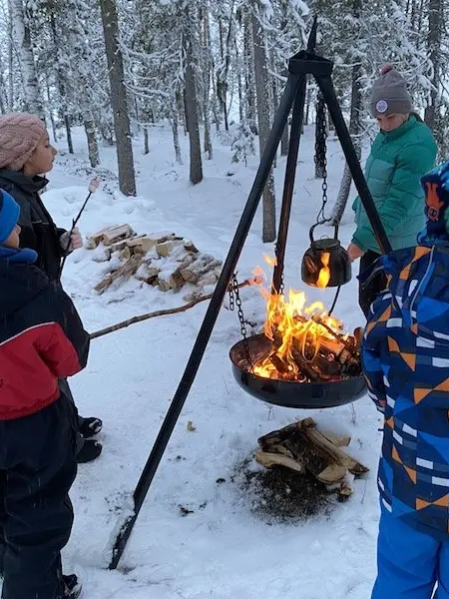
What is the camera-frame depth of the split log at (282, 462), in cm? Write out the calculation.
Edge pixels: (255, 460), (303, 469)
Actual size parallel to the image plane ≈ 34.5 cm
Size in the image = √((303 - 255)² + (469 - 460)²) = 49 px
Focal length ≈ 530 px
Depth = focal length · actual size / size in the image = 530 · 34.5 / 49 = 373.2 cm
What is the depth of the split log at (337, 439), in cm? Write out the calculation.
Edge pixels: (319, 431), (351, 439)
Actual size parallel to the image plane ≈ 23.9 cm
Size in the image = √((351 - 319)² + (439 - 431)²) = 33 px
Depth = focal length · actual size / size in the image = 530 · 23.9 / 33 = 383.8 cm
